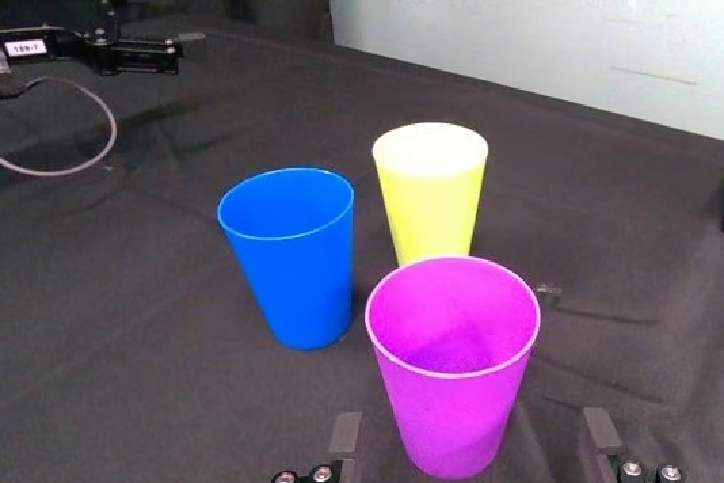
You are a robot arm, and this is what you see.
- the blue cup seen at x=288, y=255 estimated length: 9.4 centimetres
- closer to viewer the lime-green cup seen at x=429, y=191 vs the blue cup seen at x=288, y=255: the blue cup
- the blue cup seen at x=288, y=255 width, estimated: 5.4 centimetres
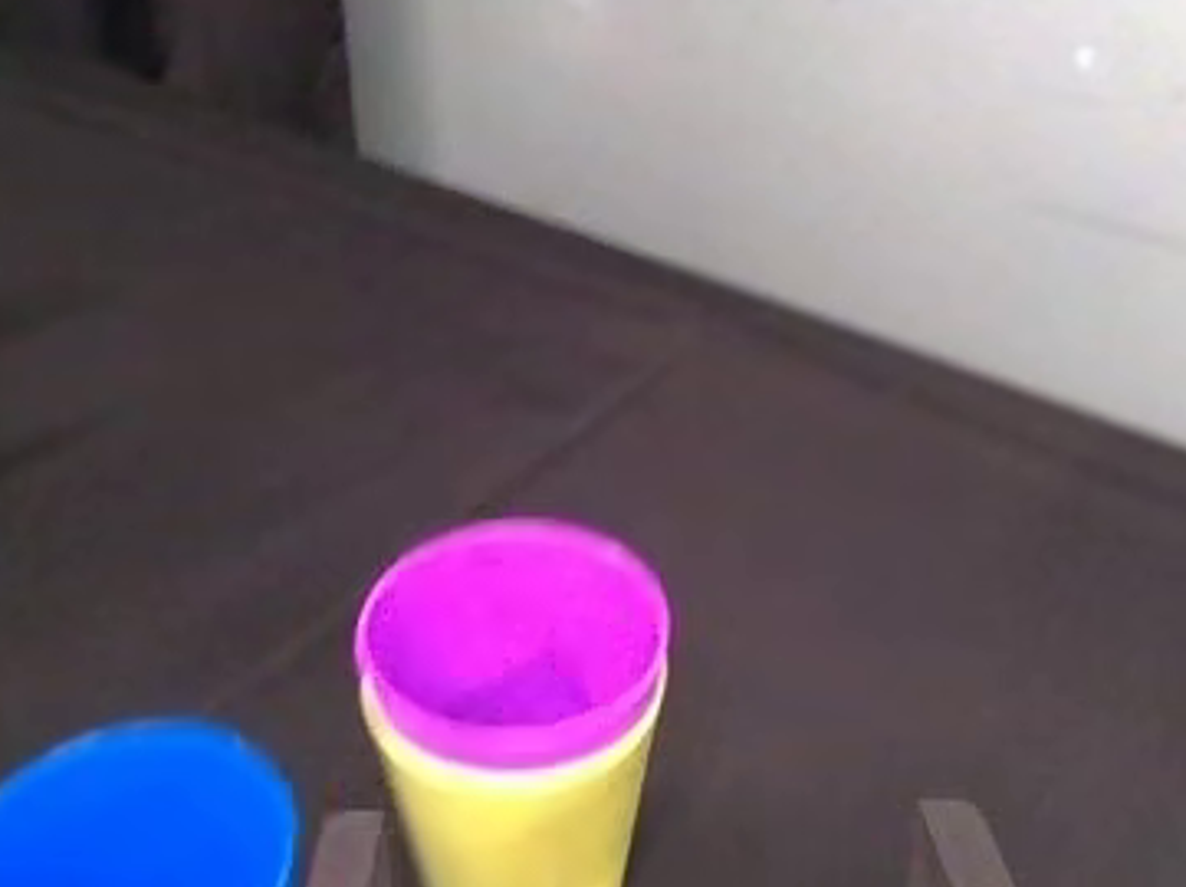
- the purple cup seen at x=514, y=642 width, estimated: 6.3 centimetres
